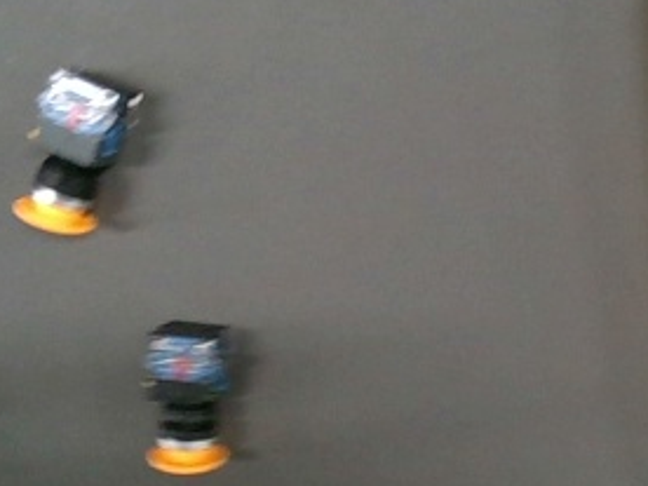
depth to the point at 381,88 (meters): 0.463
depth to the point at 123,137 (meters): 0.494
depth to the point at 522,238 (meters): 0.463
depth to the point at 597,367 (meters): 0.469
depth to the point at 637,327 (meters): 0.459
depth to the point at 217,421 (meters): 0.519
